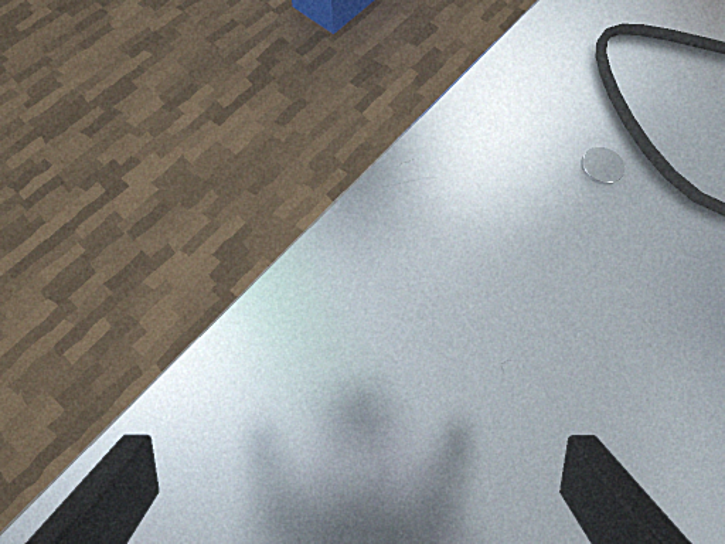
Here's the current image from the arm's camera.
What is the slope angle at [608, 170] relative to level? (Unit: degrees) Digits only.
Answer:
0
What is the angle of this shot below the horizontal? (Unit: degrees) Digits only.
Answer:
71
